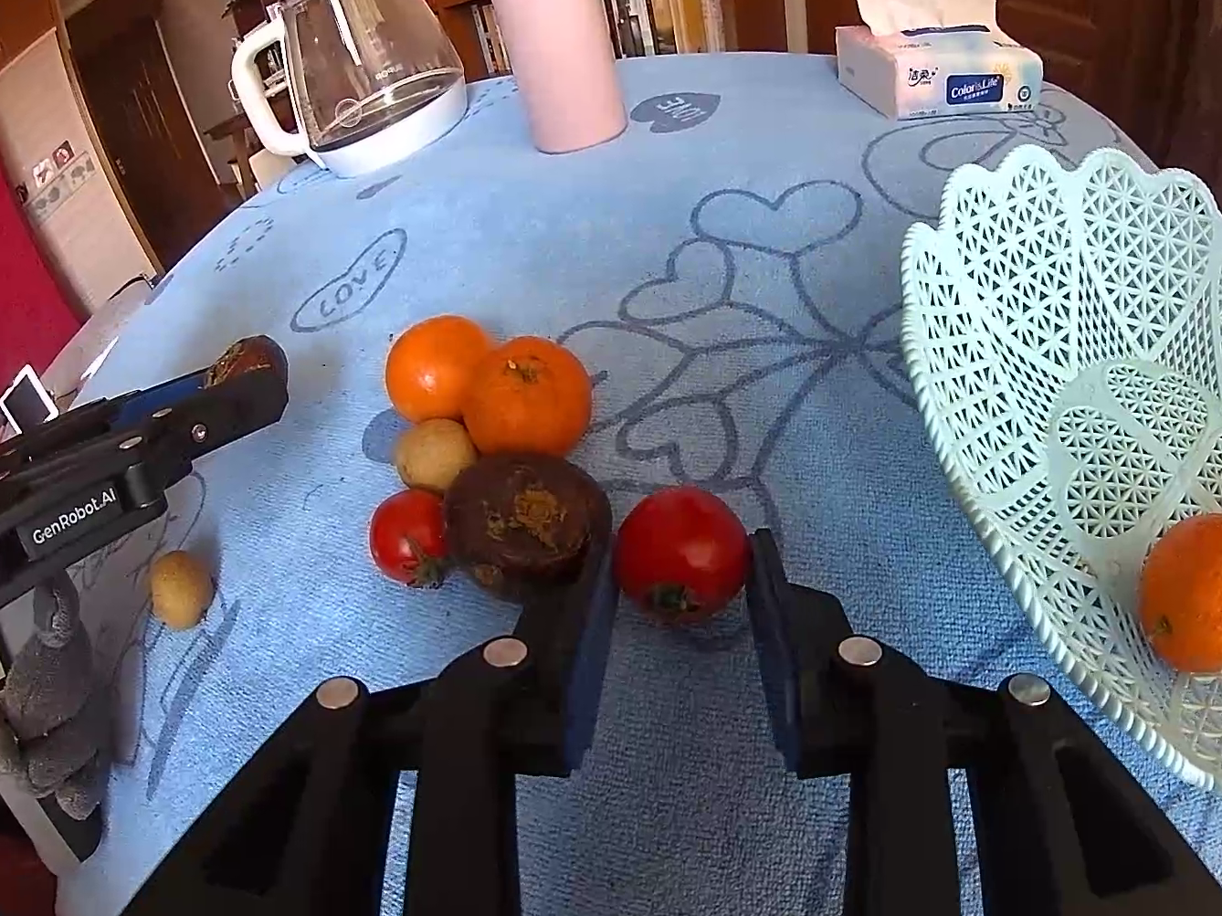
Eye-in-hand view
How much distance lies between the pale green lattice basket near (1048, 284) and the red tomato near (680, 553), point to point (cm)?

It comes to 15.6 cm.

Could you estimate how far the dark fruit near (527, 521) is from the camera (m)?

It's 0.127 m away.

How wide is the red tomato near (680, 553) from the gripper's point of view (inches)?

Looks like 1.1 in.

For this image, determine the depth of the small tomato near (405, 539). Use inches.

The camera is 5.2 in from the small tomato near (405, 539).

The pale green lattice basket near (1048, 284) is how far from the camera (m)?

It's 0.161 m away.

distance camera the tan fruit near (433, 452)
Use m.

It's 0.153 m away.

